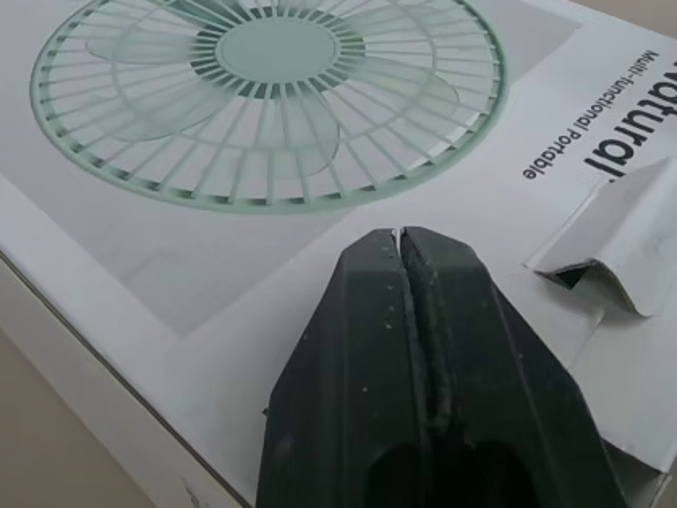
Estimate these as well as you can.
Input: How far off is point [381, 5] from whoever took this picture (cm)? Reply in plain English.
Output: Measured from the camera, point [381, 5] is 17.1 cm away.
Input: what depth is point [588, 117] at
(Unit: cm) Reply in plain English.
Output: Measured from the camera, point [588, 117] is 14.4 cm away.
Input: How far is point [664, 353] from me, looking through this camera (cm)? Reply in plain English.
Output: Point [664, 353] appears at a camera distance of 10.2 cm.
